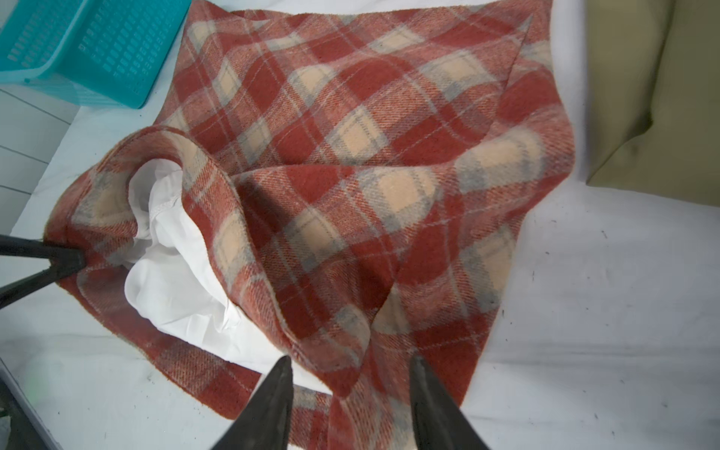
(1) How far does the cloth at pixel column 368, row 141 sit to either side of the jaws?
Solution: 1.8 cm right
(2) In the wrist camera, up or down from the end effector centerline, how far is the cloth at pixel column 368, row 141?
Solution: 4.9 cm up
